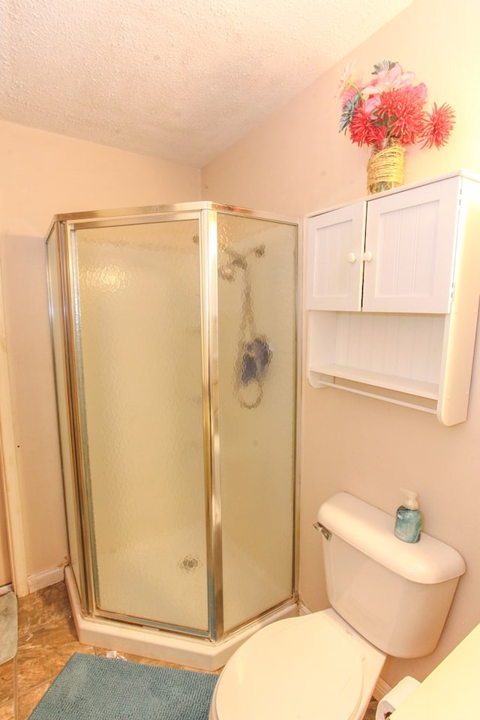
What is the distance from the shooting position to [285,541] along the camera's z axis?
5.64ft

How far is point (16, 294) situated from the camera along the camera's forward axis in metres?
1.76

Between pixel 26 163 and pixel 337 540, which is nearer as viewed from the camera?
pixel 337 540

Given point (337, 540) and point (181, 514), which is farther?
point (181, 514)

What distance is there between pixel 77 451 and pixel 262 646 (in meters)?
1.02

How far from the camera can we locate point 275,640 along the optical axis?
1.16 metres

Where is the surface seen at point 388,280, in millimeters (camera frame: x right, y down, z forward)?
(415, -222, 1019)

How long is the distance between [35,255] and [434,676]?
6.74ft

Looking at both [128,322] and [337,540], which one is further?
[128,322]

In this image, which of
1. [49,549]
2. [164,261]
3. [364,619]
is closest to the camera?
[364,619]

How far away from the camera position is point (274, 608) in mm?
1699

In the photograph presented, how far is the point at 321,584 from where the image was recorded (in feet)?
5.28

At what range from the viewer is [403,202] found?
3.15 feet

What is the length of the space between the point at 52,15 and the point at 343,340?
1.35 m

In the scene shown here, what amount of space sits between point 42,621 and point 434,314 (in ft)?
7.03

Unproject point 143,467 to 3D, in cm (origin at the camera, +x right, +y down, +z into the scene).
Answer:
(-44, 49, 167)

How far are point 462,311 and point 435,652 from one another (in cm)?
107

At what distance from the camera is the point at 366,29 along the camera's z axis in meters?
1.15

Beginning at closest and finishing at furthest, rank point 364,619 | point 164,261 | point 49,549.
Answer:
1. point 364,619
2. point 164,261
3. point 49,549

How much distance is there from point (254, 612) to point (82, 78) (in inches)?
90.1

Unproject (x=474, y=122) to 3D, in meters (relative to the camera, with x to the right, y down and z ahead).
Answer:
(0.61, -0.62, 0.96)

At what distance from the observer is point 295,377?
1.64 meters

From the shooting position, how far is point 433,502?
1.13m
